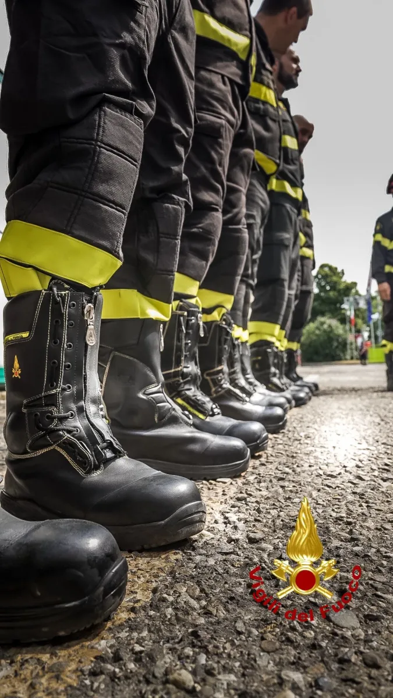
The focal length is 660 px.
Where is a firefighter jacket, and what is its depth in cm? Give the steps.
Position in the image: (265, 109)
Edge pixels: (257, 21), (266, 182)
Apparent size = sqrt((266 - 257)^2 + (182 - 21)^2) = 161 px
Real size ≈ 65.0 cm
Depth = focal length * real size / apparent size = 660 * 65.0 / 161 = 266.5 cm
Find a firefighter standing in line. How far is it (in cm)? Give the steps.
Position in the image: (280, 252)
Edge pixels: (271, 387), (291, 49)
Apparent size = sqrt((291 - 271)^2 + (387 - 49)^2) = 339 px
Real size ≈ 162.7 cm
Depth = focal length * real size / apparent size = 660 * 162.7 / 339 = 316.8 cm
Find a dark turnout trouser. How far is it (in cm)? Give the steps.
Position in the image: (216, 195)
Edge pixels: (208, 319), (223, 76)
Apparent size = sqrt((223 - 208)^2 + (319 - 76)^2) = 243 px
Real size ≈ 68.6 cm
Depth = focal length * real size / apparent size = 660 * 68.6 / 243 = 186.3 cm
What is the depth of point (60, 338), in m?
1.138
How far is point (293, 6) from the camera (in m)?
3.186
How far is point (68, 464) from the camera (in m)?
1.124
